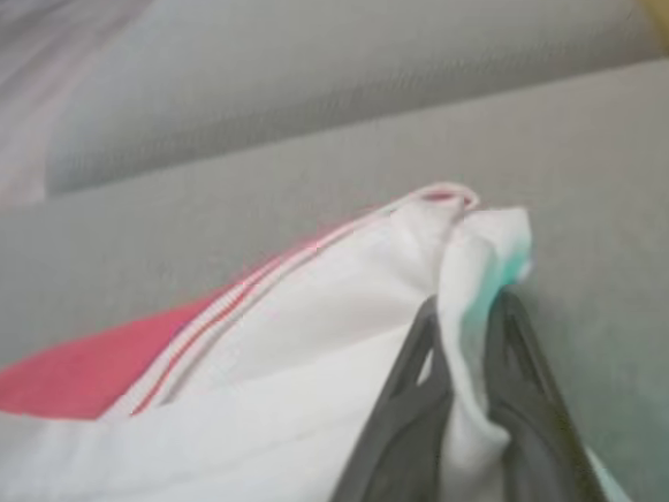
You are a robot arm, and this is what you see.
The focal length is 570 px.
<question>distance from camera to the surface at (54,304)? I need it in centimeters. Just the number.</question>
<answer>24.9</answer>
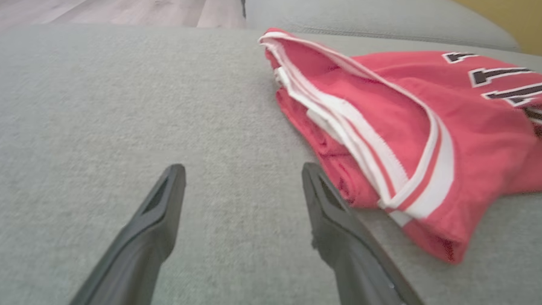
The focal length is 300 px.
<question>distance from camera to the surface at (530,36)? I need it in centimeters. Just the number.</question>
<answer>69.6</answer>
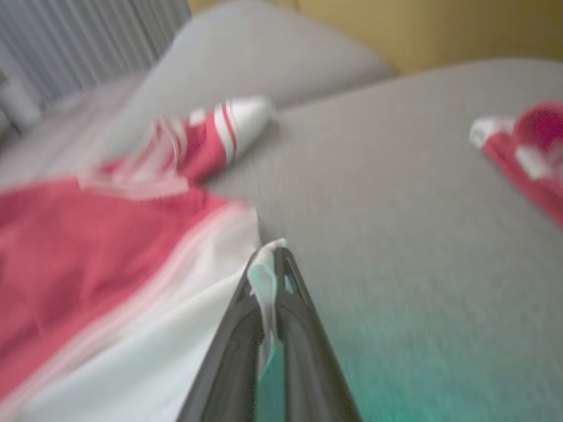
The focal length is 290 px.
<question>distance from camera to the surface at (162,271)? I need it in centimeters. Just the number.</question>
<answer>13.8</answer>
